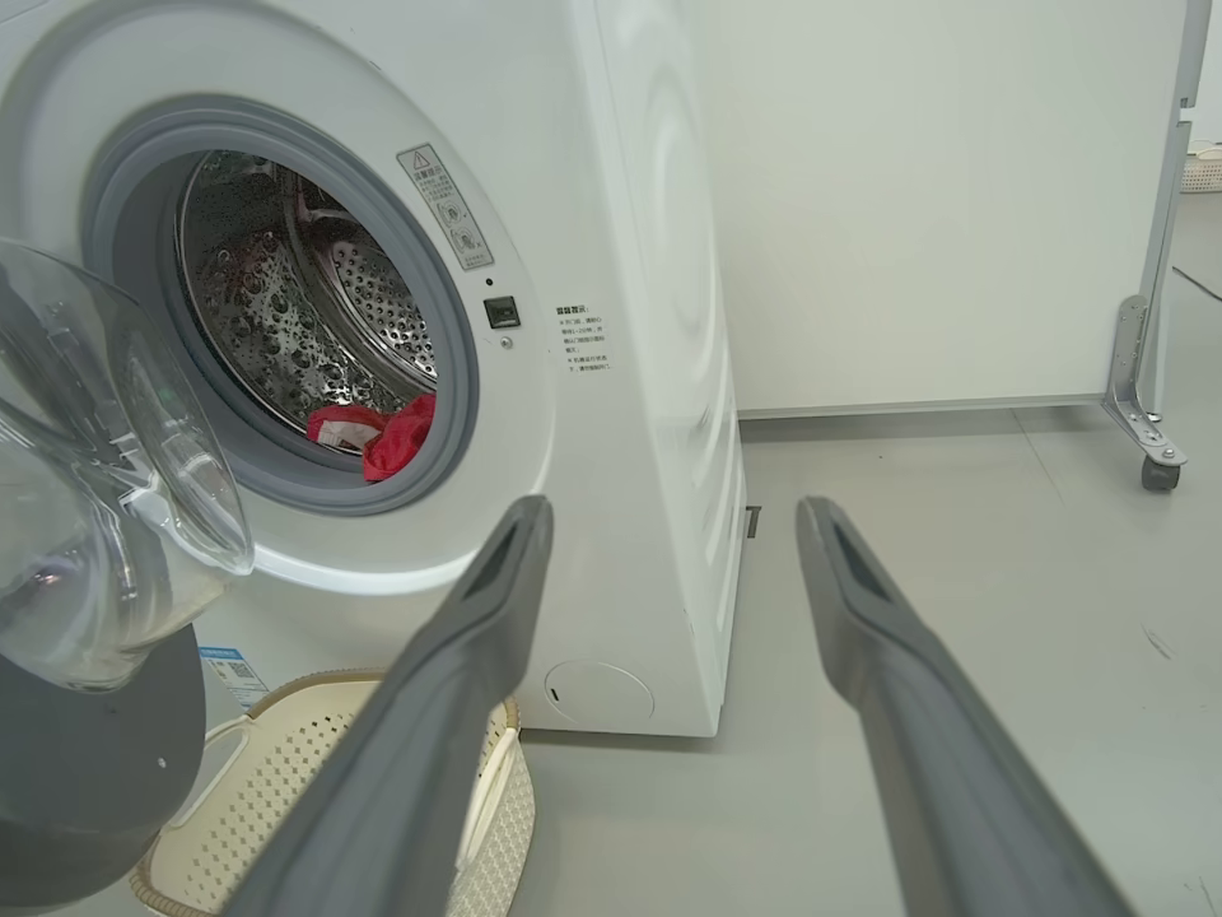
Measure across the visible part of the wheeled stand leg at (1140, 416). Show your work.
Real size ~ 25.1 cm
Opposite edges: (1118, 325), (1158, 490)
Size in the image = sqrt((1158 - 1118)**2 + (490 - 325)**2) = 170 px
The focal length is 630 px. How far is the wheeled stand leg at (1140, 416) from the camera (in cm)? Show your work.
Distance from the camera = focal length * real size / size in the image = 630 * 25.1 / 170 = 93.0 cm
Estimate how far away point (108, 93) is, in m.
0.402
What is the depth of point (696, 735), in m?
0.634
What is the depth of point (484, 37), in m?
0.329
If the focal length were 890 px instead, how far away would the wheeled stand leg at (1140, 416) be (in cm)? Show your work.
Distance from the camera = focal length * real size / size in the image = 890 * 25.1 / 170 = 131.4 cm
